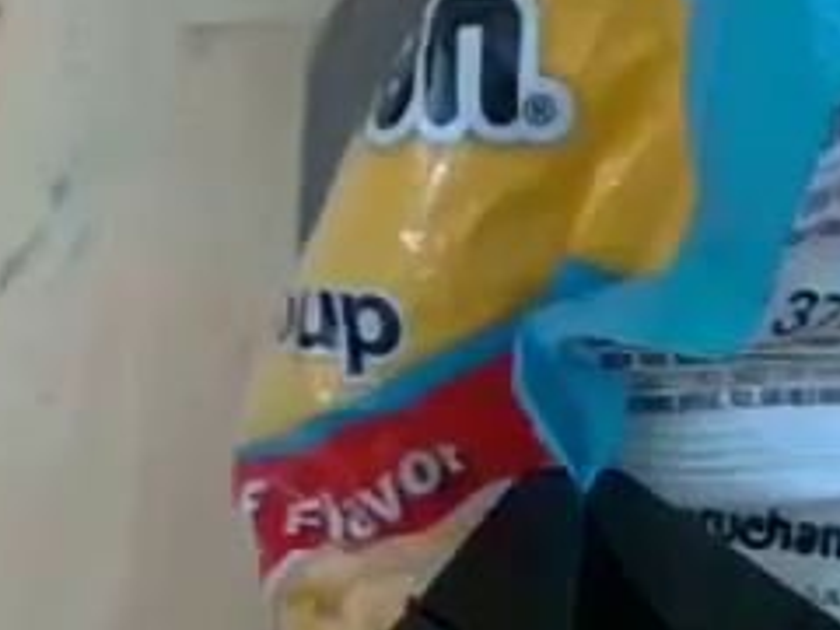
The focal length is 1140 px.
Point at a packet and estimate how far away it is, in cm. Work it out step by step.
Location: (631, 68)
Edge pixels: (344, 159), (735, 347)
Size in the image = sqrt((735 - 344)^2 + (347 - 159)^2) = 434 px
Actual size: about 4.5 cm
Depth = focal length * actual size / size in the image = 1140 * 4.5 / 434 = 11.8 cm
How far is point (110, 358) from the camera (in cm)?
23.7
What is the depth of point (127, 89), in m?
0.254
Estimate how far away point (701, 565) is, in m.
0.082
